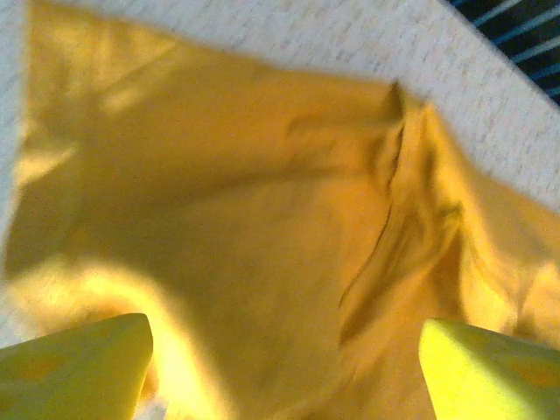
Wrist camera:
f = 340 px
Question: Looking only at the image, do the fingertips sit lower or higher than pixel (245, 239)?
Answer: lower

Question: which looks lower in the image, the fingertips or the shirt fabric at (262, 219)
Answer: the fingertips

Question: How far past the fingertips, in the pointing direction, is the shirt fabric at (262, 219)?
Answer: 0.068 m

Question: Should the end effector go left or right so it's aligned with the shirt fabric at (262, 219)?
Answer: left

